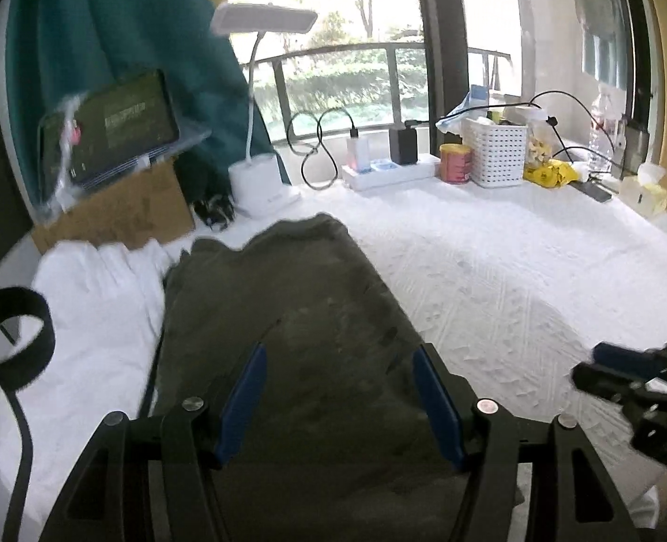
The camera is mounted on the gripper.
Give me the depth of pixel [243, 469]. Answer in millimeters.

147 millimeters

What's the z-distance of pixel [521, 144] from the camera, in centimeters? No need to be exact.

39 centimeters

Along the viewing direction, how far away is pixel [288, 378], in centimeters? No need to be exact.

21 centimeters

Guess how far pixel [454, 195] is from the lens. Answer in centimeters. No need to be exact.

43 centimeters

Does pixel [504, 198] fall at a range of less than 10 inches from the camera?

no

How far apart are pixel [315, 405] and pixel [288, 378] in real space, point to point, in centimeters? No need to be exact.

3 centimeters

